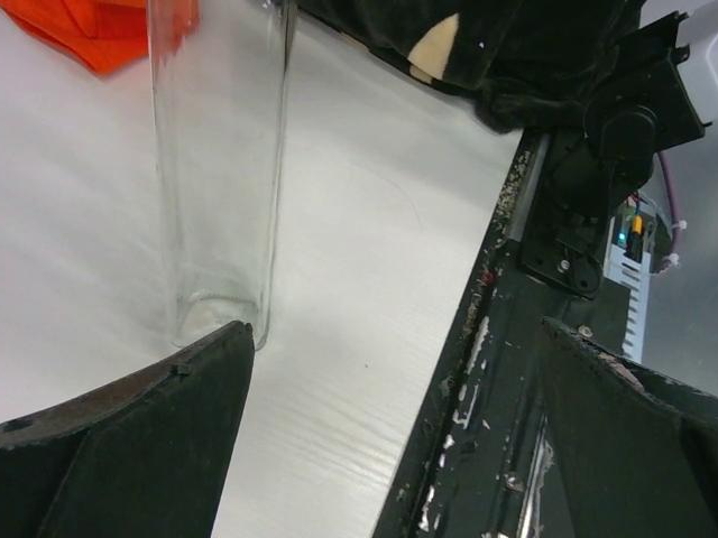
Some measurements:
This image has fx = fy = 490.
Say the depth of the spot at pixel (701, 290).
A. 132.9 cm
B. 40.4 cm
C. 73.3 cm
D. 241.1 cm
B.
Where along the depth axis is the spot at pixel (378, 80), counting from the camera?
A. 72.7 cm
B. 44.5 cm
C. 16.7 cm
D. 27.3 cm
B.
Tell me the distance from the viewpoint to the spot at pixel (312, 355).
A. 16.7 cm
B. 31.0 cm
B.
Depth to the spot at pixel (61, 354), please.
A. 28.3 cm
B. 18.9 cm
A.
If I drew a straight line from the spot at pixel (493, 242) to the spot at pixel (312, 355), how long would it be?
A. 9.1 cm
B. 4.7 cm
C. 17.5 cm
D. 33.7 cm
C.
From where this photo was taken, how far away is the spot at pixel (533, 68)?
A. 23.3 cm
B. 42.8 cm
B.
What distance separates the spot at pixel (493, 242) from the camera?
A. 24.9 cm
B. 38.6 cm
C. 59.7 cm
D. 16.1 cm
B.
